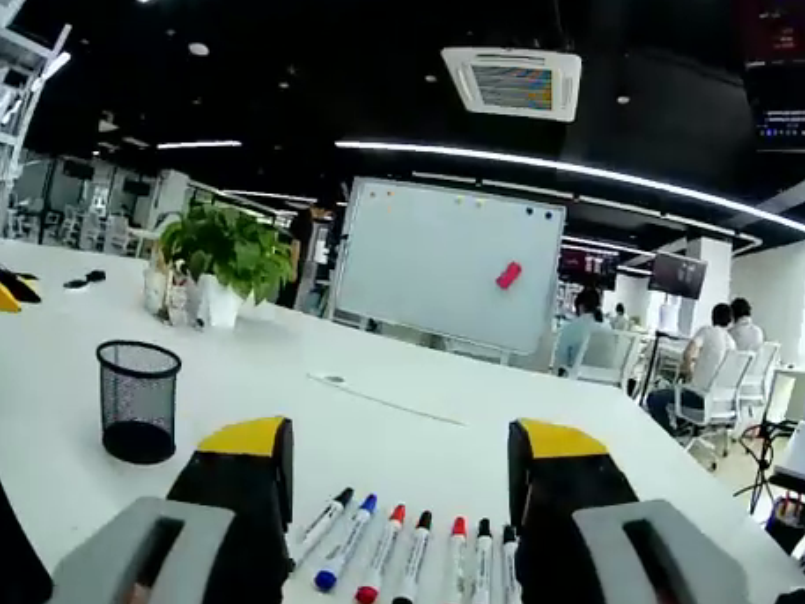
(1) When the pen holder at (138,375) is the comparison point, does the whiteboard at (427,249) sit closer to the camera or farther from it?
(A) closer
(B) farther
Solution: B
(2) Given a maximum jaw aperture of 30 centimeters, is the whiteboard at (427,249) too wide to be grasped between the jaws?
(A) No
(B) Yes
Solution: B
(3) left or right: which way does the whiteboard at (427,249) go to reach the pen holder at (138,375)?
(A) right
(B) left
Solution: B
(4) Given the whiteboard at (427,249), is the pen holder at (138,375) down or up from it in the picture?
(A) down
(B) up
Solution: A
